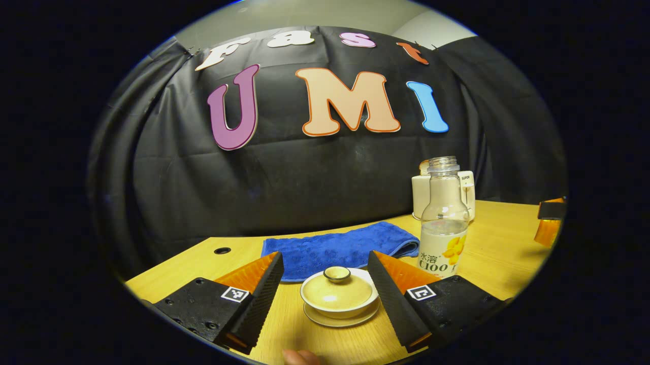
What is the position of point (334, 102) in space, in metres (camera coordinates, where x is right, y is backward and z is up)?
(0.035, -0.465, 0.316)

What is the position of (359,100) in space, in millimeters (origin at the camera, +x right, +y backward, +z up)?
(123, -477, 343)

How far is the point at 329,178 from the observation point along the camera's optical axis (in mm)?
494

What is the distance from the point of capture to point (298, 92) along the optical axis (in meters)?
0.459

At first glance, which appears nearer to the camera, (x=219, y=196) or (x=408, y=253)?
(x=408, y=253)

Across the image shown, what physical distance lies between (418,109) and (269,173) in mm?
638

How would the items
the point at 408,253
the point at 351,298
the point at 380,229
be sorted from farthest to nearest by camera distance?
the point at 380,229 → the point at 408,253 → the point at 351,298

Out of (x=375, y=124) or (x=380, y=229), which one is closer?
(x=380, y=229)

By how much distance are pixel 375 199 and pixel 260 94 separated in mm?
572

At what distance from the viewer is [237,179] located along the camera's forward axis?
0.461 m

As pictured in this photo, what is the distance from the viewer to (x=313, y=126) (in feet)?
1.533

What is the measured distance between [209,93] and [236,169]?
0.413m

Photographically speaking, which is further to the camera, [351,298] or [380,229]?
[380,229]

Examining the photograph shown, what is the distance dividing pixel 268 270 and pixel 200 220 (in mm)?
527

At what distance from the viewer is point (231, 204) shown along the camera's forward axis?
18.25 inches

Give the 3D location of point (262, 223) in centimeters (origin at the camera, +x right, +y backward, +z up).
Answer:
(-19.9, -48.3, -13.3)

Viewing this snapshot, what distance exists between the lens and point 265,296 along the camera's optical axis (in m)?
0.077

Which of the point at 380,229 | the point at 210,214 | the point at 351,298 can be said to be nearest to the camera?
the point at 351,298

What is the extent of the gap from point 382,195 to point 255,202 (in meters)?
0.412

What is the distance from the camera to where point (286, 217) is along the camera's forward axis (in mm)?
490

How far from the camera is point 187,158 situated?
42.6 centimetres

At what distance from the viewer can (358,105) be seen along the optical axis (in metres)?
0.478

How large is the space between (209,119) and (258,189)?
360 millimetres
